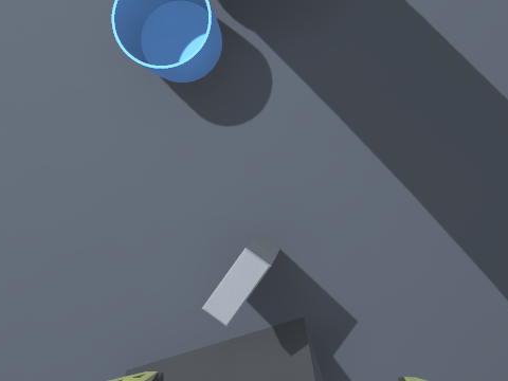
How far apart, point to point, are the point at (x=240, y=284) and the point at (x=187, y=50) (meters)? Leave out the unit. 0.14
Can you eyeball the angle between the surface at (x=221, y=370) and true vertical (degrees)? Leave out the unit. 23
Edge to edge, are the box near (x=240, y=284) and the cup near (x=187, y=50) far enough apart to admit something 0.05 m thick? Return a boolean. True
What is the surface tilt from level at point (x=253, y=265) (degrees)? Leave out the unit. 0
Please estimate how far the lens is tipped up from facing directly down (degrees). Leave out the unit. 6
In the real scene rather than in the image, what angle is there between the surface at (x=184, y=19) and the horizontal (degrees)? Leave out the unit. 0
